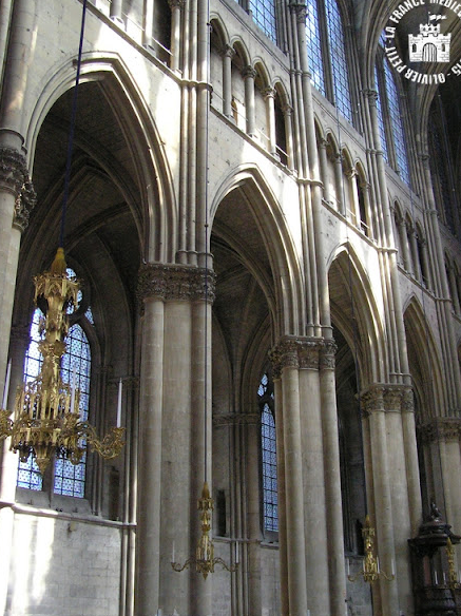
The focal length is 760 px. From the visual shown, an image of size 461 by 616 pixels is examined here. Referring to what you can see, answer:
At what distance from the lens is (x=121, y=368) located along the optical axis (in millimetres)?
21884

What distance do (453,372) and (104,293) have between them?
12.8m

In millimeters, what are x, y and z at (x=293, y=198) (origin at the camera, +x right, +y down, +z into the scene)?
(1627, -2805, 19588)

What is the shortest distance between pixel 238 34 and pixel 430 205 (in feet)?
43.0

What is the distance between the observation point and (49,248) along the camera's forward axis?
19.8 m

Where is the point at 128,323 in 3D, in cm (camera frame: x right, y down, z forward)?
(-301, 45, 2234)

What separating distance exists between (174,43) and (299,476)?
32.0ft

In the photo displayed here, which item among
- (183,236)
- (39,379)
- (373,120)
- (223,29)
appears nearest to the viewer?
(39,379)

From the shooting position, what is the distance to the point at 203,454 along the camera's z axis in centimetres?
1332

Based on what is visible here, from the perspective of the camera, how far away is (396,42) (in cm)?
3115

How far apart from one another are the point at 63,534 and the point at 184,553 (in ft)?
21.0

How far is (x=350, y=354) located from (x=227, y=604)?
37.0ft

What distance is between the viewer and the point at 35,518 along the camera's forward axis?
57.0 feet

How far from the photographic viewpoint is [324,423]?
18.0m

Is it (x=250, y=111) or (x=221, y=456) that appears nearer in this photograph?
(x=250, y=111)

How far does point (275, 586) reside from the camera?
81.4ft

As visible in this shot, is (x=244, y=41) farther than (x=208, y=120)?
Yes

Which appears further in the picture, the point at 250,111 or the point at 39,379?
the point at 250,111

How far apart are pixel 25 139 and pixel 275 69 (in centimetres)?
1065

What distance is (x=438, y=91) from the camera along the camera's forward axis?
33.2m

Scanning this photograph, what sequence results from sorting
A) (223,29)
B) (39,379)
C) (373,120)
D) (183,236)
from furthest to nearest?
(373,120) → (223,29) → (183,236) → (39,379)

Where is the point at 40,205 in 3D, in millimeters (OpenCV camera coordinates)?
(-4791, -2594, 19225)

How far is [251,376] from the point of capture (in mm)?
26329
